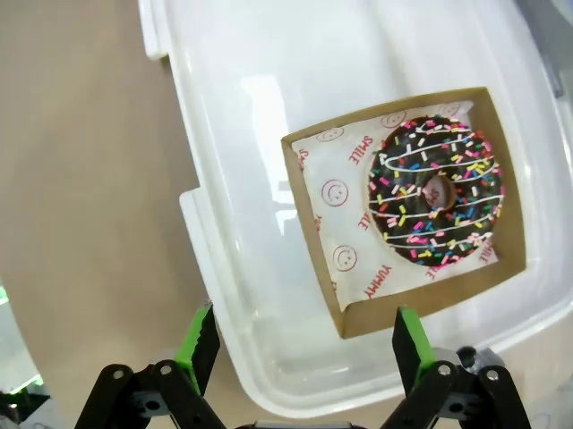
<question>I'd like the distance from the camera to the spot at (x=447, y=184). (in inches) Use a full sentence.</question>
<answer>The spot at (x=447, y=184) is at a depth of 7.2 in.</answer>
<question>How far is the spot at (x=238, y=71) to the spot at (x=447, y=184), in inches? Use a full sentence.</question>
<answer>The spot at (x=238, y=71) and the spot at (x=447, y=184) sit about 6.2 in from each other.</answer>
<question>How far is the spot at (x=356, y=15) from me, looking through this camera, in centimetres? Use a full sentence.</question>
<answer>Seen from the camera, the spot at (x=356, y=15) lies at a depth of 20.0 cm.</answer>
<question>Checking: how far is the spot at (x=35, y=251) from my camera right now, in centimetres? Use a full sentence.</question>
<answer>The range from the camera to the spot at (x=35, y=251) is 23.9 cm.</answer>
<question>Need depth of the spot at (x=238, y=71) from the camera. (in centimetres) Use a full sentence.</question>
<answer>Looking through the camera, the spot at (x=238, y=71) is about 20.9 cm away.</answer>
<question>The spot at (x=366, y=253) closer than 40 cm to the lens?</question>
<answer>yep</answer>
